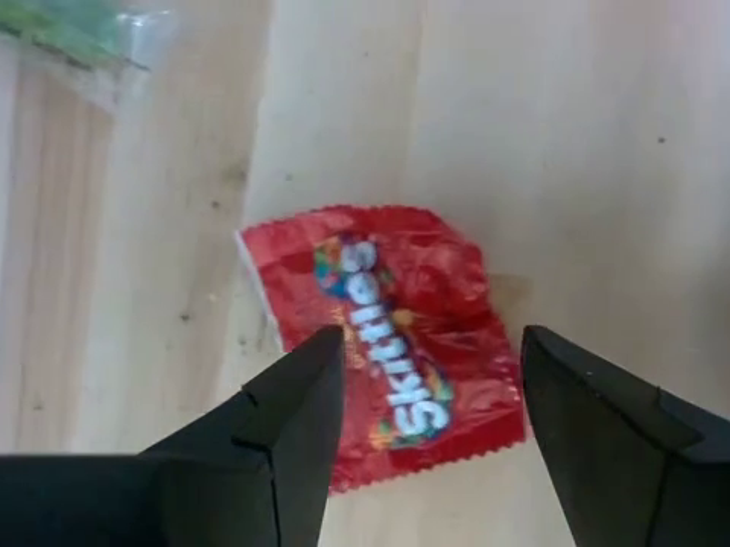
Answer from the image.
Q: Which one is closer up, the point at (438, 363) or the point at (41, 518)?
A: Depth-wise, of the point at (438, 363) and the point at (41, 518), the nearer is the point at (41, 518).
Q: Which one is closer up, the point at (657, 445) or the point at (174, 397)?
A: Depth-wise, of the point at (657, 445) and the point at (174, 397), the nearer is the point at (657, 445).
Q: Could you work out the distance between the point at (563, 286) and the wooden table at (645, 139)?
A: The vector from the point at (563, 286) to the wooden table at (645, 139) has a length of 4.9 centimeters.
